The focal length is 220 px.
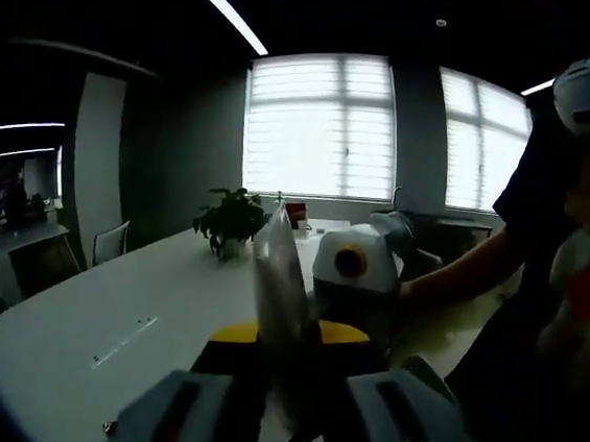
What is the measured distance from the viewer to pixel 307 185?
8.266 feet

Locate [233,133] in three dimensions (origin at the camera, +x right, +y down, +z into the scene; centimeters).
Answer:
(-74.8, -106.6, 247.1)

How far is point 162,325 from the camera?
504 millimetres

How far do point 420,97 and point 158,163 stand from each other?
141.48 inches

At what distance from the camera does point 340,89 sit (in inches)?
87.05

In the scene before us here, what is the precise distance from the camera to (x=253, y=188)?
2642 mm

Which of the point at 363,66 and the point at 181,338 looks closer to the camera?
the point at 181,338

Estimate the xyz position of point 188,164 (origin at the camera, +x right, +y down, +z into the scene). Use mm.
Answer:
(-1413, -759, 2622)

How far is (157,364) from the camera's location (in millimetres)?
360

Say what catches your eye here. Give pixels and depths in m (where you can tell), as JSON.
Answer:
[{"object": "tube", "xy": [280, 316], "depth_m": 0.090}, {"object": "worktop", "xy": [108, 316]}, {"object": "potted plant", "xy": [229, 220], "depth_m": 0.988}]

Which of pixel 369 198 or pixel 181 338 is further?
pixel 369 198

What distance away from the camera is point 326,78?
2.21m

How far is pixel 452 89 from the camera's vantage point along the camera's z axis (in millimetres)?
1848

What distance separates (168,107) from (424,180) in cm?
356.1

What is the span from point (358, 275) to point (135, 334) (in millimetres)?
630

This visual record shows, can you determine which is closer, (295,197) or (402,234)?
(402,234)

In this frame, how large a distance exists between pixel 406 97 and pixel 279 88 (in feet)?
5.02

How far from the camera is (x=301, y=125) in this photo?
2388mm
